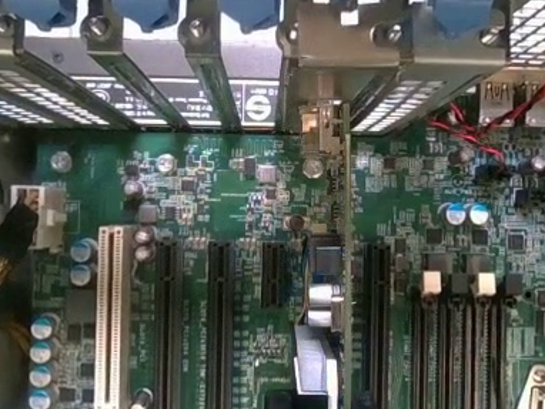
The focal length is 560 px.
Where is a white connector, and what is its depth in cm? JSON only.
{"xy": [46, 200], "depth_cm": 20.3}
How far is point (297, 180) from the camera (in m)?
0.227
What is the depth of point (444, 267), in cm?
22.2
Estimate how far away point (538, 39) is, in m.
0.164
